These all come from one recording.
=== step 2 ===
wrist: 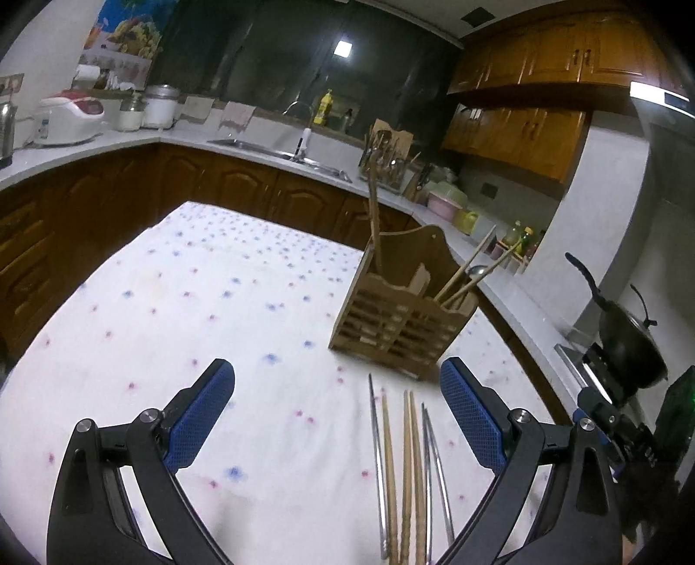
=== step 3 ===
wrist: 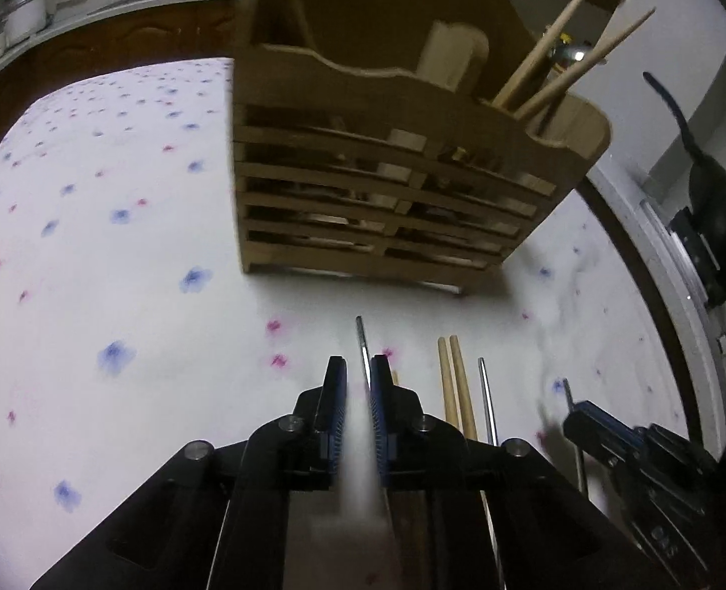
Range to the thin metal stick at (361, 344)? Measured from the camera, the thin metal stick at (361, 344) is 15.6 centimeters away.
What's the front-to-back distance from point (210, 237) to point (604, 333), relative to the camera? Point (604, 333) sits deeper in the scene than point (210, 237), by 6.0 centimeters.
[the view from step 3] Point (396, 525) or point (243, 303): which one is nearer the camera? Looking at point (396, 525) and point (243, 303), the camera sits closer to point (396, 525).
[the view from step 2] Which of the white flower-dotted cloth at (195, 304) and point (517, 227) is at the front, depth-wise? When the white flower-dotted cloth at (195, 304) and point (517, 227) are compared by distance to the camera, the closer is the white flower-dotted cloth at (195, 304).
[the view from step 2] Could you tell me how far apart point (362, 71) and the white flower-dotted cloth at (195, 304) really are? A straight line from point (362, 71) to the white flower-dotted cloth at (195, 304) would be 201.9 centimeters long.
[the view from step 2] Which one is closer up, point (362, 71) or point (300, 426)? Of point (362, 71) and point (300, 426), the one in front from the camera's view is point (300, 426).
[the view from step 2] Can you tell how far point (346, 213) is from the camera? The range from the camera to point (346, 213) is 133.8 centimeters.
